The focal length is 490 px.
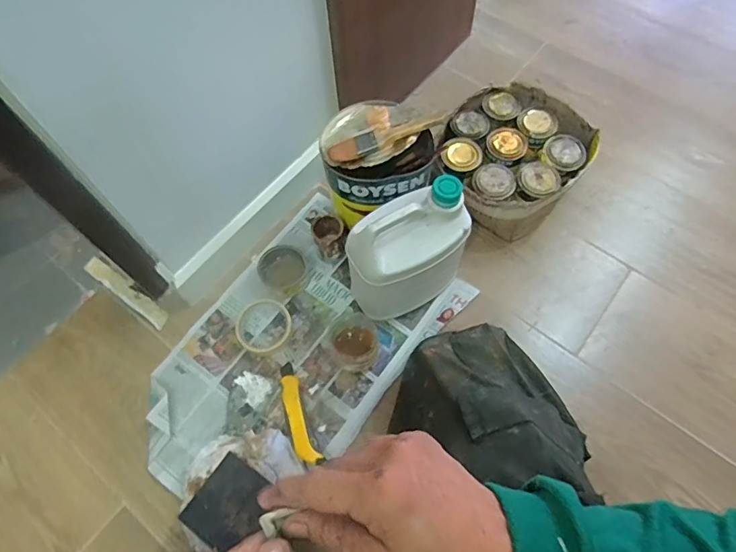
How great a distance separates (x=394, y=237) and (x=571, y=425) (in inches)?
12.56

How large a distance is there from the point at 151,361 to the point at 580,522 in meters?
0.70

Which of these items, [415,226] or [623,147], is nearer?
[415,226]

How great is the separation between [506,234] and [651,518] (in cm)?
63.9

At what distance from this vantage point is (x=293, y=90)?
2.501 feet

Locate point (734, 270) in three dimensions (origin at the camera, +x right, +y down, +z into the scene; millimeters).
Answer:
(624, -8, 835)

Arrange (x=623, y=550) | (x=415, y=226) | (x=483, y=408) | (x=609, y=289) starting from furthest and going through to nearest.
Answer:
(x=609, y=289)
(x=415, y=226)
(x=483, y=408)
(x=623, y=550)

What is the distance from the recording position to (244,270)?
0.86 meters

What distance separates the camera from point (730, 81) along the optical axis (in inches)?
40.50

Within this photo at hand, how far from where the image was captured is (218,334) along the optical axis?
80.9cm

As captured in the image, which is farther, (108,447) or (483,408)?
(108,447)

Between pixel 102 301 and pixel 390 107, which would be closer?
pixel 390 107

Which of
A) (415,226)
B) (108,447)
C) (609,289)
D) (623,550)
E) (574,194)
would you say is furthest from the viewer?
(574,194)

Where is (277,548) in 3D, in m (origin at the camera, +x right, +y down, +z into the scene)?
(-0.049, 0.147, 0.264)

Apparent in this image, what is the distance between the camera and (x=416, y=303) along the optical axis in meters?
0.83

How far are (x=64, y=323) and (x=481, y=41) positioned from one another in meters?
1.02

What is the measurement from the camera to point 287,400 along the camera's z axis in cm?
74.4

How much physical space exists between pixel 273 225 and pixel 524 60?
2.125ft

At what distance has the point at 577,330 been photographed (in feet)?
2.66

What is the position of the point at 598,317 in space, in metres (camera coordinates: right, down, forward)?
(0.383, 0.069, 0.816)

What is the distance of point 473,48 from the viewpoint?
3.620ft

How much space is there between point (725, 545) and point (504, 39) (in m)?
1.08

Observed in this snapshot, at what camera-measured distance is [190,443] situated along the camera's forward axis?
0.73 meters
